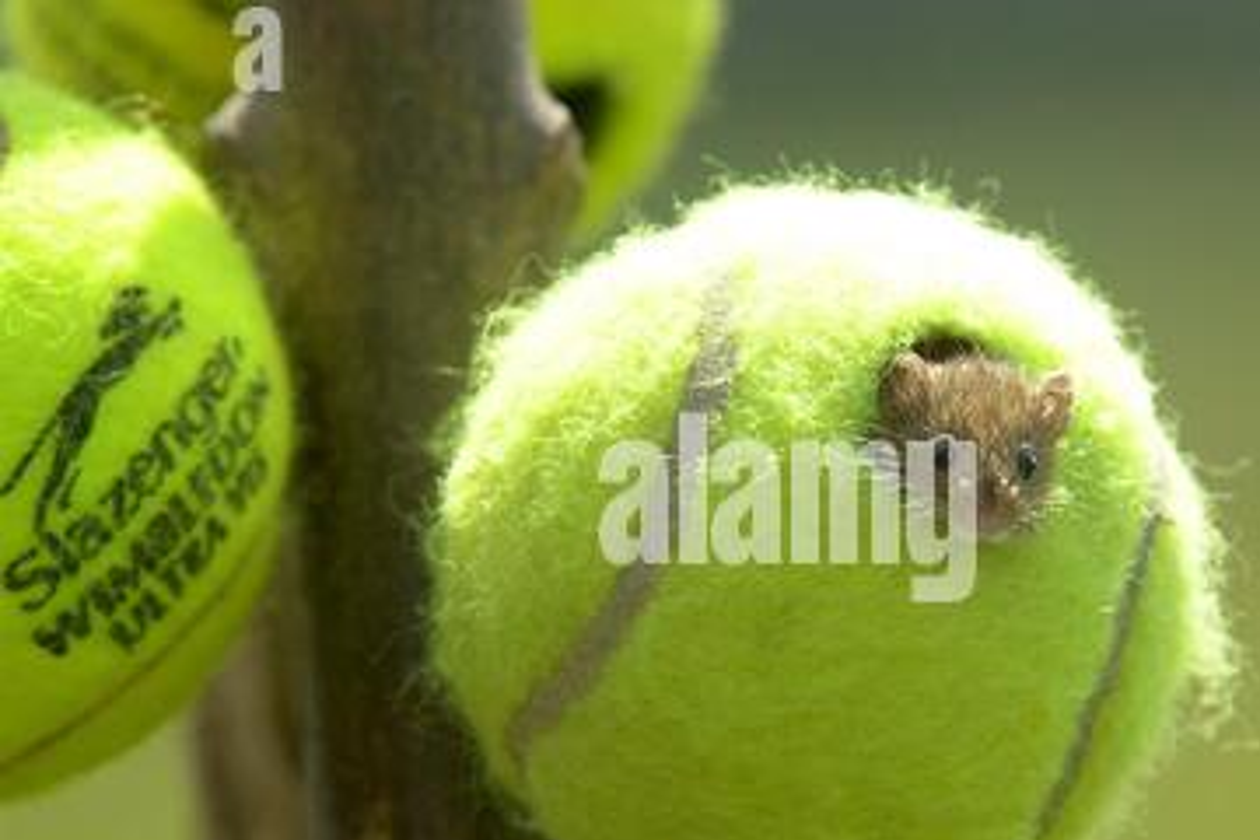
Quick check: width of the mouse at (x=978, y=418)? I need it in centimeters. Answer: I'd say 1.7 centimeters.
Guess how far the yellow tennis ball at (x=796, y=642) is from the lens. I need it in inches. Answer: Approximately 15.2 inches.
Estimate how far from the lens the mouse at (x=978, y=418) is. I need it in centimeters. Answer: 38.4 centimeters or so.
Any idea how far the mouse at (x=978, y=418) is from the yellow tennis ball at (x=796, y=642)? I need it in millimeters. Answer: Around 24 millimeters, point to point.
